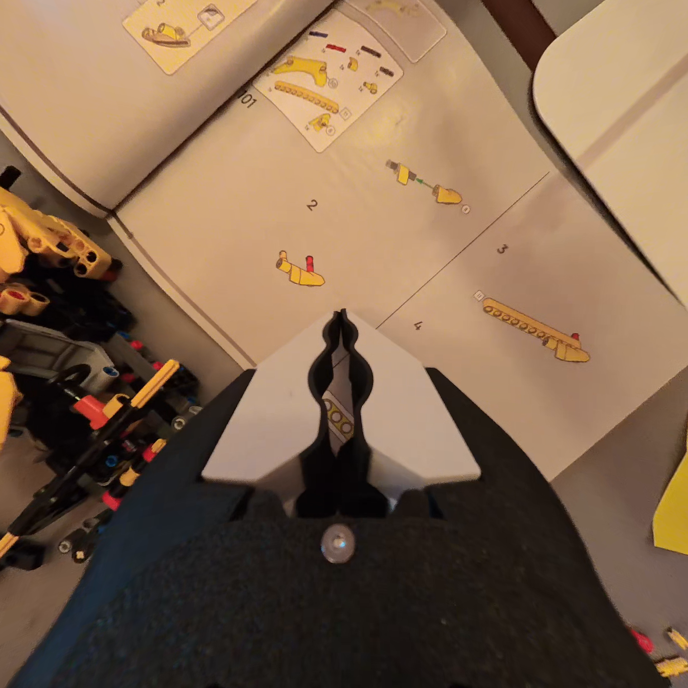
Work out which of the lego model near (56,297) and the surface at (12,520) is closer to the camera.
The lego model near (56,297).
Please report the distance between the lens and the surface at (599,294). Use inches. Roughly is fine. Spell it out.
Six inches.
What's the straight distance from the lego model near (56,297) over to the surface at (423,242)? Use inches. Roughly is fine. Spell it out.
Seven inches.
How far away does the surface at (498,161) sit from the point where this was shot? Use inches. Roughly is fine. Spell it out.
Six inches.
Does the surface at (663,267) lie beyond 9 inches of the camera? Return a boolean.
False
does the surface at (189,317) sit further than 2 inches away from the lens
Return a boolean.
True
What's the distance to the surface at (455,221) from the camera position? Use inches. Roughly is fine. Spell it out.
Six inches.
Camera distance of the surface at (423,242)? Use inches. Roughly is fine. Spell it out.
Six inches.
